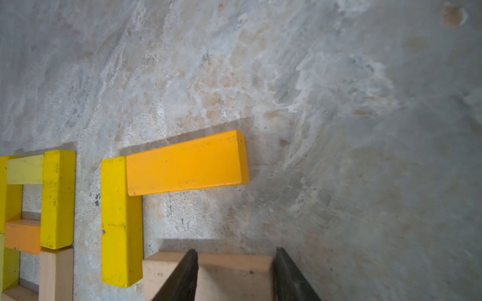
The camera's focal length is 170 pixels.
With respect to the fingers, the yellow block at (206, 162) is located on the left.
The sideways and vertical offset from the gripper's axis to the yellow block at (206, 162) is 0.017 m to the left and 0.040 m up.
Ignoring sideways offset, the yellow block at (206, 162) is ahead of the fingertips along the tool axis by 0.028 m.
